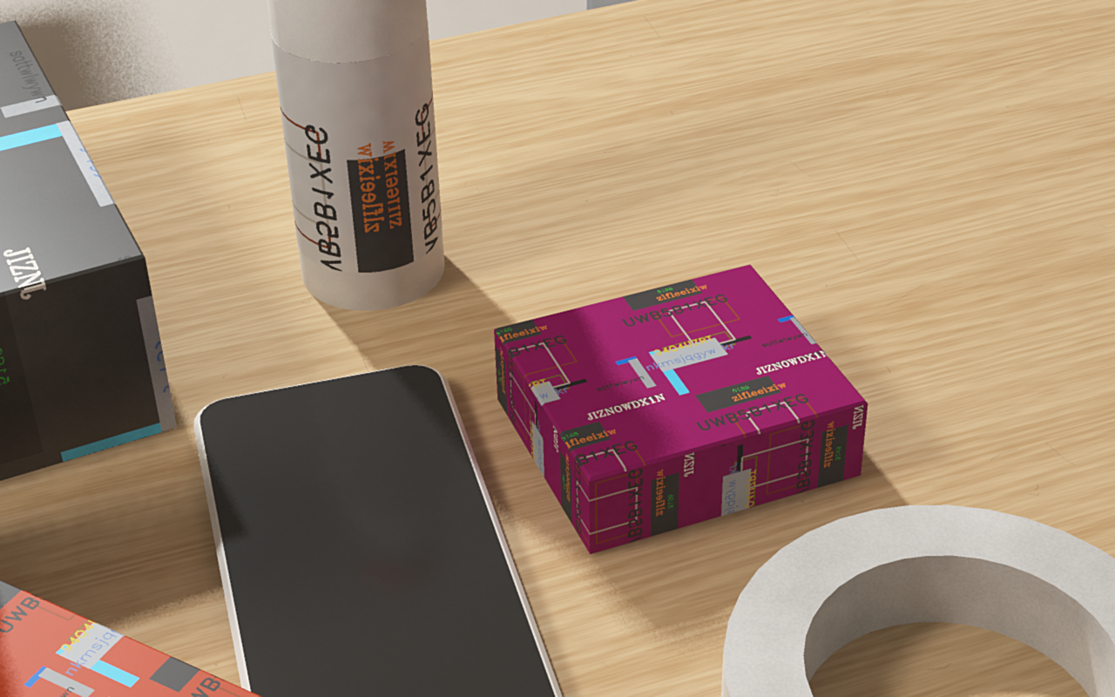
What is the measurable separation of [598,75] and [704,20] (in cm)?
6.2

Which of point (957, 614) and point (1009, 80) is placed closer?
point (957, 614)

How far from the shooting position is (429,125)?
590mm

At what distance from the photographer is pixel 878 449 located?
0.553m

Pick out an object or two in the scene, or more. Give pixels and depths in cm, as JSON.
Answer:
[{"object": "box", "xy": [677, 406], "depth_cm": 52.6}]

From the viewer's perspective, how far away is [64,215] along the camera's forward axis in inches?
21.47

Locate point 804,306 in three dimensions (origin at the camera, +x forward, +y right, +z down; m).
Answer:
(0.610, 0.080, -0.014)

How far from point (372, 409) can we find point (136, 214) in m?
0.152

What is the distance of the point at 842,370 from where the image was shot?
0.583 m

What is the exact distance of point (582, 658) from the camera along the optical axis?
489 mm

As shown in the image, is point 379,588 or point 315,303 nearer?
point 379,588

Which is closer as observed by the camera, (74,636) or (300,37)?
(74,636)

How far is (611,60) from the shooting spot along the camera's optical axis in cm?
74.2

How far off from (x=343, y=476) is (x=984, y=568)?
0.179 m

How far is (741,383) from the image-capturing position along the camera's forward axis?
533mm

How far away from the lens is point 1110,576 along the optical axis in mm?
475

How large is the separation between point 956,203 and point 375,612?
0.274m

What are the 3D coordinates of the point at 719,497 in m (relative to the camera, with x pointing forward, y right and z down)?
(0.526, 0.045, 0.041)
